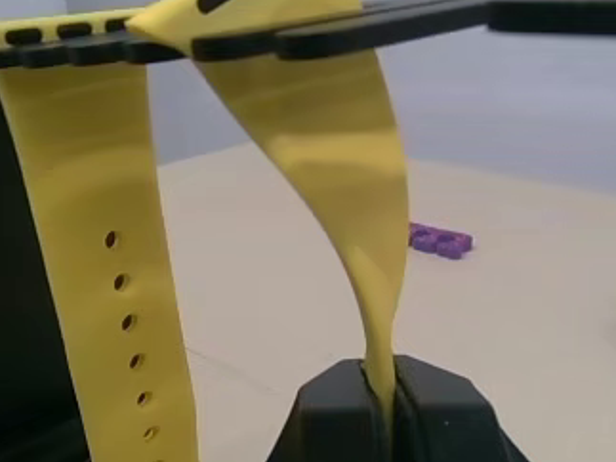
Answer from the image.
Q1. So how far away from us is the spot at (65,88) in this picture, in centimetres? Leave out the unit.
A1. 9.6

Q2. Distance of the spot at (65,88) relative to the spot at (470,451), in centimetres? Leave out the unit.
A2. 6.5

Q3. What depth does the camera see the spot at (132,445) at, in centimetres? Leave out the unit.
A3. 12.0

